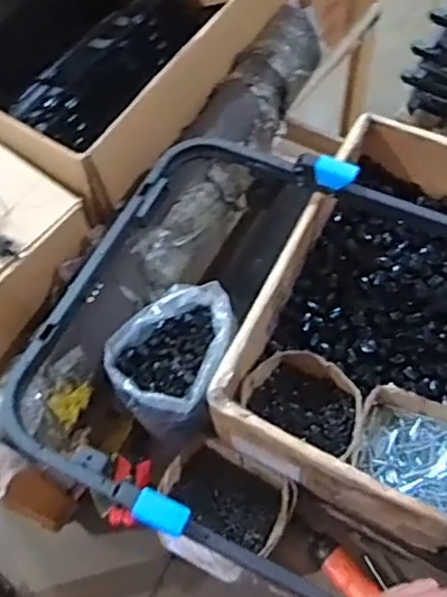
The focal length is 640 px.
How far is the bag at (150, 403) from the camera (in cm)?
86.5
